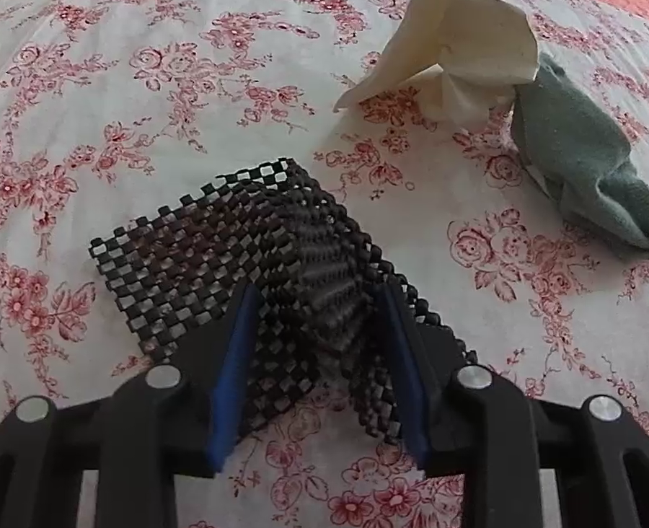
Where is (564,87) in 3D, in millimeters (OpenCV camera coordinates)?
(96, -66, 147)

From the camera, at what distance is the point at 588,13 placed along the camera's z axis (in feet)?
0.951

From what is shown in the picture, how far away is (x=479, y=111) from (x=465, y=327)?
8.5 centimetres

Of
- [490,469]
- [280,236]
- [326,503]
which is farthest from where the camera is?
[280,236]

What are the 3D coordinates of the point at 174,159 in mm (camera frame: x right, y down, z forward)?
(-57, -39, 159)

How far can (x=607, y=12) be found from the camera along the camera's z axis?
0.304m

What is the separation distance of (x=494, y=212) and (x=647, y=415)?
0.102m

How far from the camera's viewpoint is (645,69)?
0.254 meters

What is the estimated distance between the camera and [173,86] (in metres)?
0.181

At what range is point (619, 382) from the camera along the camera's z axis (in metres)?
0.132

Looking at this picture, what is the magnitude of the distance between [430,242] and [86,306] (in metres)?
0.118

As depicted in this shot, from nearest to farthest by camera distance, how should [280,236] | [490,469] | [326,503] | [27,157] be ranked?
[490,469] < [326,503] < [280,236] < [27,157]

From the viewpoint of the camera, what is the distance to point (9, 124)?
0.159 meters

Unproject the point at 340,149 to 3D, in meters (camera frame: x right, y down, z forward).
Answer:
(0.006, -0.045, 0.171)

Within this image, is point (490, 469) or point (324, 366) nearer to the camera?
point (490, 469)

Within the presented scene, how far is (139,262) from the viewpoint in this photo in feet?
0.439

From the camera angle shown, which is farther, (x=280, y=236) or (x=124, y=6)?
(x=124, y=6)

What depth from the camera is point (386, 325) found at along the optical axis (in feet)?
0.340

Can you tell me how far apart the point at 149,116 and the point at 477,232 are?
14.0cm

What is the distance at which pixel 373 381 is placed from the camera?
11.6 cm

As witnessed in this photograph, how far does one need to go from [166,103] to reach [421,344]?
149 millimetres

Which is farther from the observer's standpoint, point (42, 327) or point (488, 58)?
point (488, 58)

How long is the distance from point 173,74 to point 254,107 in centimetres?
4.6
